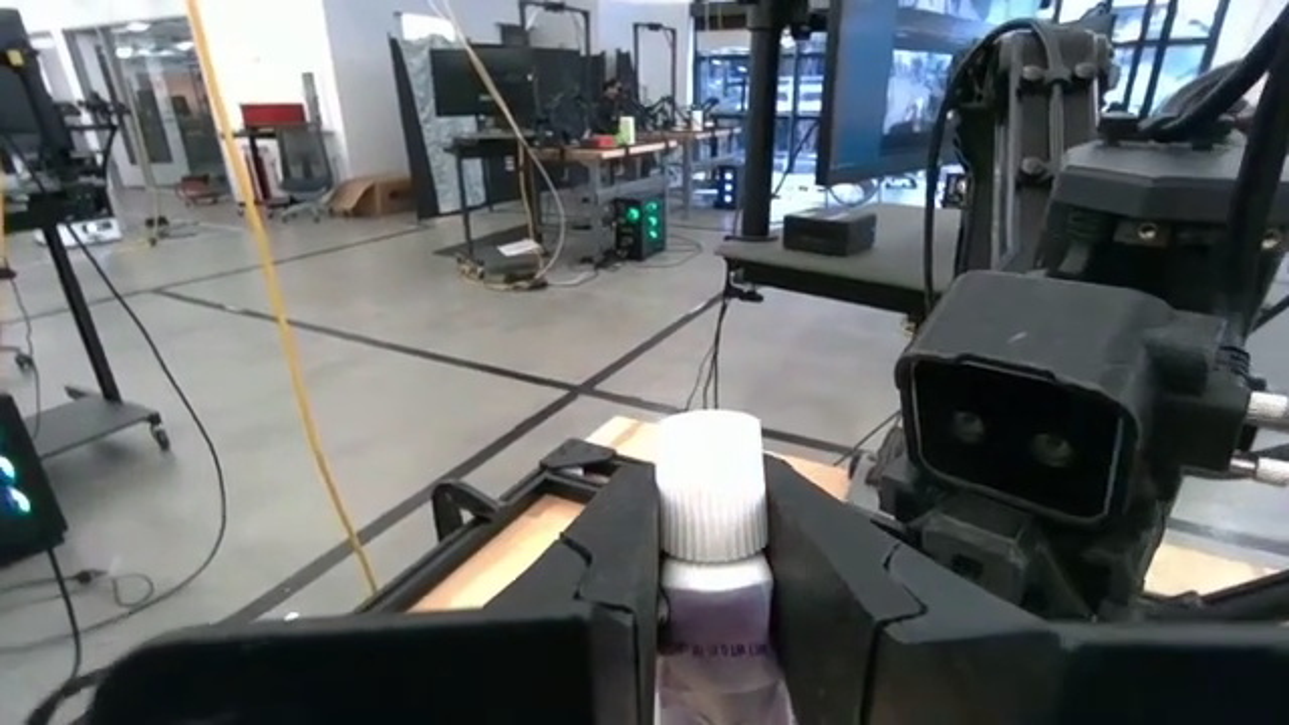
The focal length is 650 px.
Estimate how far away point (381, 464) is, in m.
2.37
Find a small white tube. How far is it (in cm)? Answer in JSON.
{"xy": [722, 687], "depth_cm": 9.7}
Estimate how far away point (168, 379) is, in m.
3.04
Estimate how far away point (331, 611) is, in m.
1.67
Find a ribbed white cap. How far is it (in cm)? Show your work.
Position in the image: (709, 470)
Edge pixels: (706, 411), (714, 561)
Apparent span = sqrt((714 - 706)^2 + (561 - 411)^2) = 150 px
Actual span: about 2.3 cm
Distance = focal length * actual span / apparent span = 650 * 2.3 / 150 = 10.0 cm
